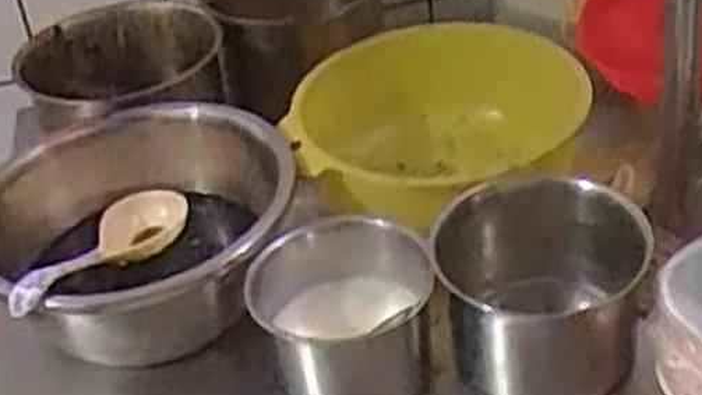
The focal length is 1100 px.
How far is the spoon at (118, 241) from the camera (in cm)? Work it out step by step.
Opposite edges: (7, 295), (189, 210)
Actual size across the view ≈ 15.7 cm
Apparent size = √((189 - 7)² + (295 - 210)²) = 201 px
Distance = focal length × actual size / apparent size = 1100 × 15.7 / 201 = 85.9 cm
